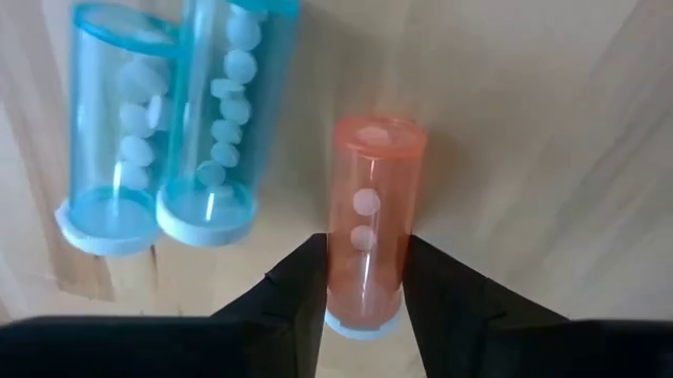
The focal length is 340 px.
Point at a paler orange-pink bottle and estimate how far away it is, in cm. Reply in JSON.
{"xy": [380, 142], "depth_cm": 8.5}
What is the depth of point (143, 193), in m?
0.094
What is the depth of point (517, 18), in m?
0.072
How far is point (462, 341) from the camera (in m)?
0.066
